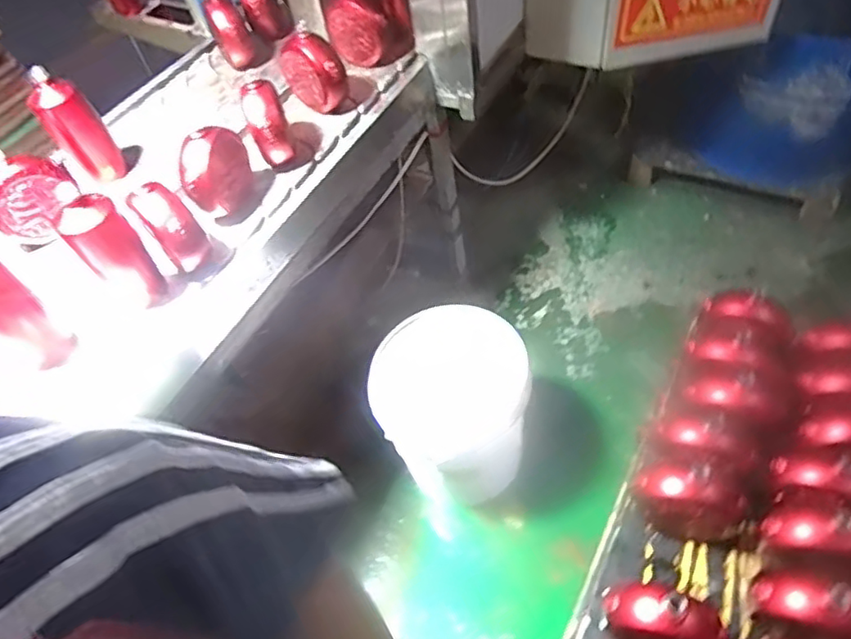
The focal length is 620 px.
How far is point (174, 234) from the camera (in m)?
0.891
